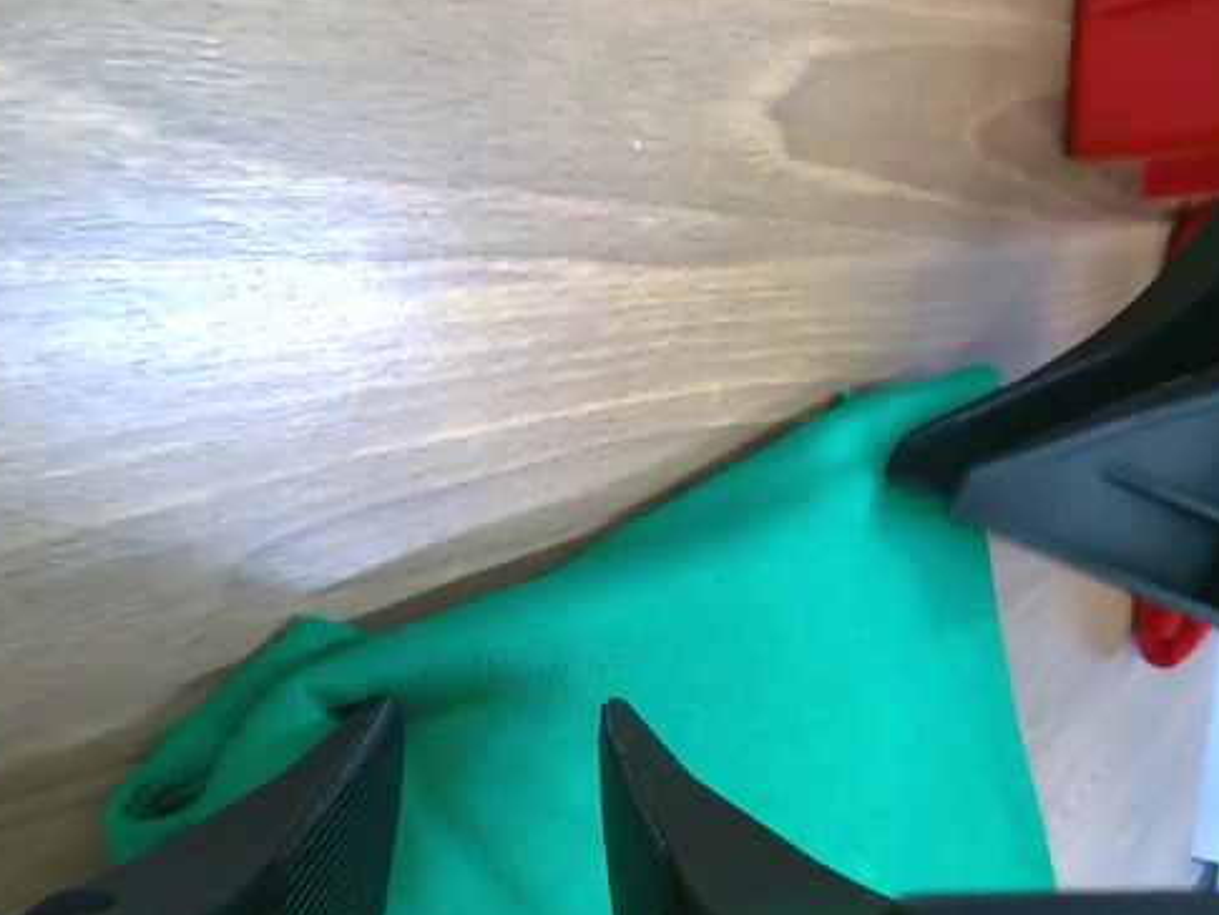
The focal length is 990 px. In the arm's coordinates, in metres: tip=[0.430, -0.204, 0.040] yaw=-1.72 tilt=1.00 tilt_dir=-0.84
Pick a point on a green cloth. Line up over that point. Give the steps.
Green cloth: pixel (792, 619)
Going straight down, the gripper lands at: (448, 705)
Error right in the image ≈ 0.095 m
Error up in the image ≈ 0.001 m
Image right, in the arm's axes = (cos(yaw), sin(yaw)) = (cos(-1.72), sin(-1.72)) = (-0.149, -0.989)
Image up, in the arm's axes = (-sin(yaw), cos(yaw)) = (0.989, -0.149)
Move = error right * image right + error up * image up = 0.095 * (-0.149, -0.989) + 0.001 * (0.989, -0.149) = (-0.013, -0.094) m
Target = tip + move = (0.430, -0.204) + (-0.013, -0.094) = (0.417, -0.298) m
Length of the move = sqrt((-0.013)^2 + (-0.094)^2) = 0.095 m
Already lined up (within 0.02 m)? 0.095 >= 0.02, so no
